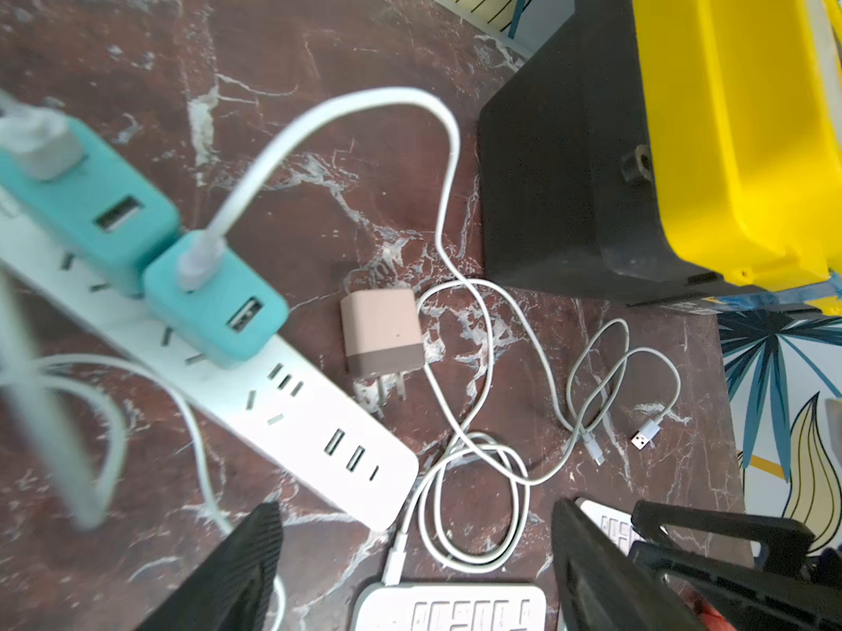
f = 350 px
Relative to the plug at (83, 193), the gripper is on the right.
Vertical direction in the photo, the plug at (83, 193) to the white power strip at (416, 606): down.
In this photo, the way the plug at (83, 193) must go, left or right, to reach the white power strip at (416, 606) is right.
the depth move for the white power strip at (416, 606) to reach the plug at (83, 193), relative to the camera, is closer
